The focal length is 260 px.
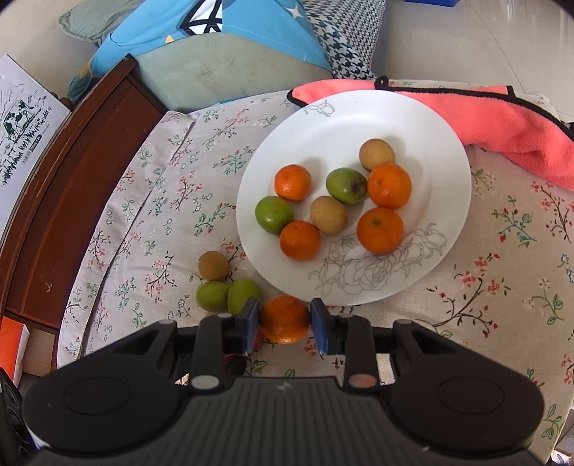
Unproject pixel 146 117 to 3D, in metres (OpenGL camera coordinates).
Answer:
(-0.254, 0.231, -0.411)

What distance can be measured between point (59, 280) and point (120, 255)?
0.12 meters

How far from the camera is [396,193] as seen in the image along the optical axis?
16.8cm

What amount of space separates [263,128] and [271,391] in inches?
12.89

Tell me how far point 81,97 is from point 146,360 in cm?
69.8

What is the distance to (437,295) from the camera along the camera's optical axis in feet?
0.52

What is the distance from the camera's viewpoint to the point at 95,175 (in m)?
0.34

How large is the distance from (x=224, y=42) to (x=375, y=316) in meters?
0.38

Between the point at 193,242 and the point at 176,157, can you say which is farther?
the point at 176,157

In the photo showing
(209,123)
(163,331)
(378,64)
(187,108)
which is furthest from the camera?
(378,64)

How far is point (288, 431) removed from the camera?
42 millimetres

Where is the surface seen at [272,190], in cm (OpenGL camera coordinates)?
(-1.0, 4.8, -24.9)

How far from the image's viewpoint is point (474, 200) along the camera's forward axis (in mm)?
171

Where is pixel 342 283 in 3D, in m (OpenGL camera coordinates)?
(0.041, -0.029, -0.181)

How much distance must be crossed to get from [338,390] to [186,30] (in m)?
0.43

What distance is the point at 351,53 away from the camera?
1.179 feet

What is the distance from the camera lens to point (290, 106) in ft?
1.04

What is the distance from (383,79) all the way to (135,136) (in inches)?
16.04

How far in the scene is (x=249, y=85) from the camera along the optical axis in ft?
1.19

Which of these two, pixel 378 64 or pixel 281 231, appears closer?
pixel 281 231

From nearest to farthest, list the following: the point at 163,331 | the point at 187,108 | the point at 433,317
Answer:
the point at 163,331, the point at 433,317, the point at 187,108

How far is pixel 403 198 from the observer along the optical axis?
0.553ft

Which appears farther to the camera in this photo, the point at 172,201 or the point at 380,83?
the point at 172,201
